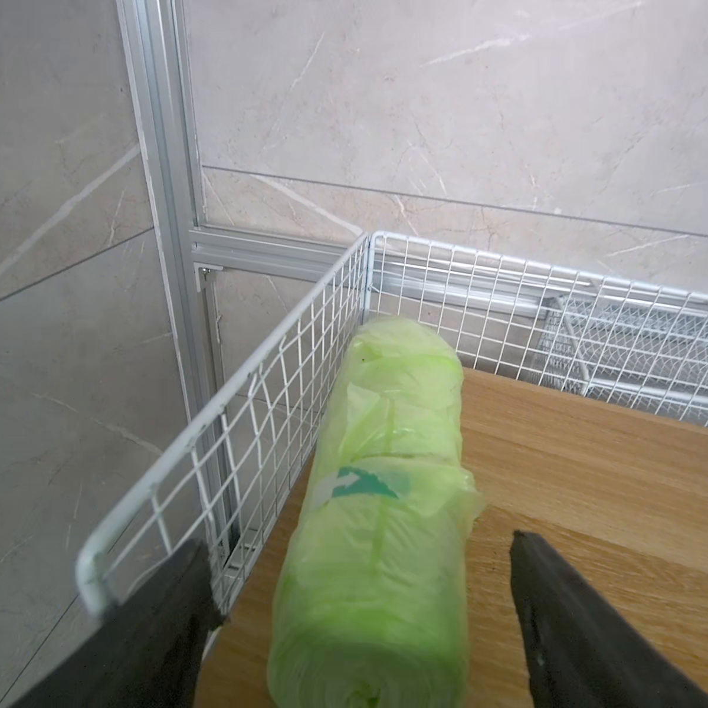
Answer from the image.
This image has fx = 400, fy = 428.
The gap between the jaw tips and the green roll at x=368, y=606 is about 0.6 in.
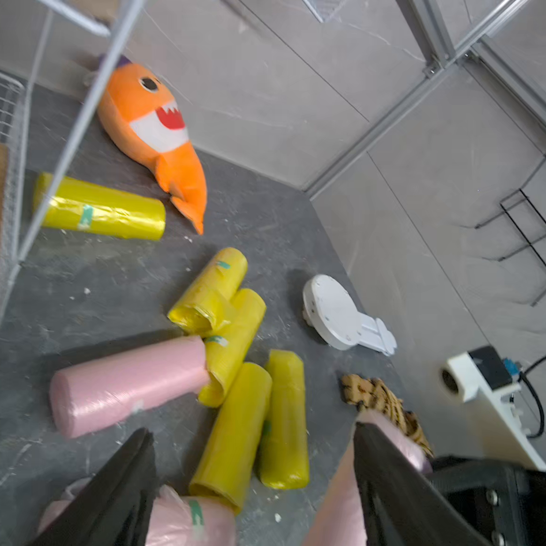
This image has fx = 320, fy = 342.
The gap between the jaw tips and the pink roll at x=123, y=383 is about 7.8 in.
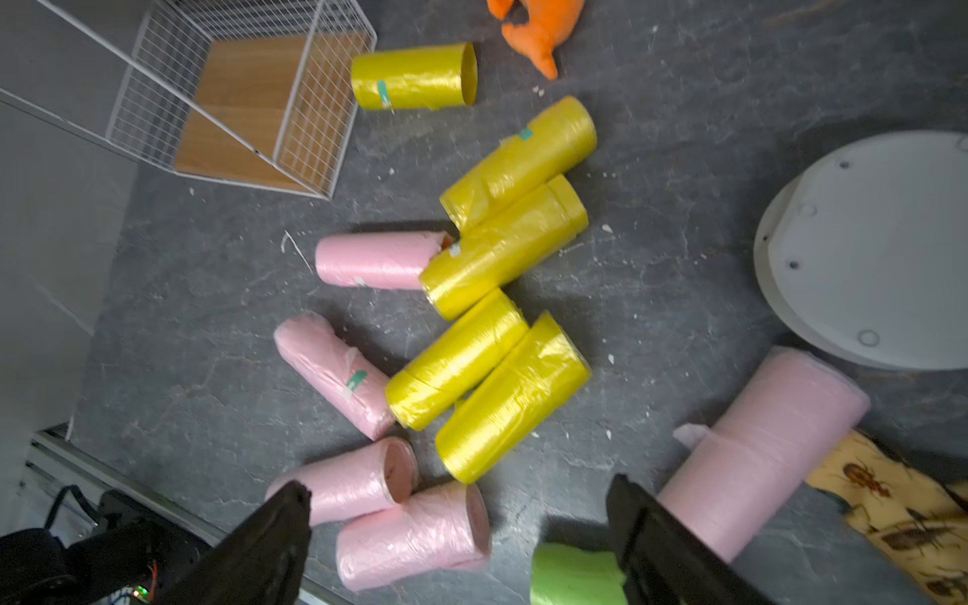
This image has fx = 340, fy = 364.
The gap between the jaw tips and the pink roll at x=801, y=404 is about 9.0 in.
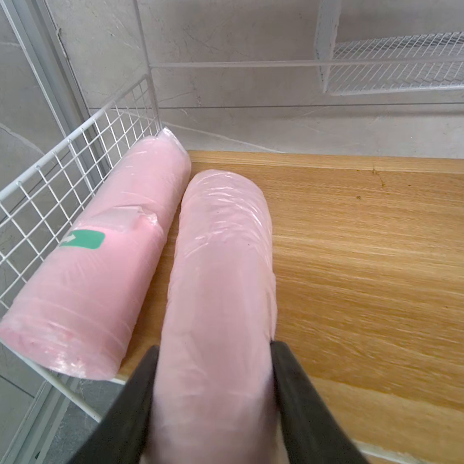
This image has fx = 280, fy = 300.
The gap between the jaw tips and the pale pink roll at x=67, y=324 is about 2.4 in.
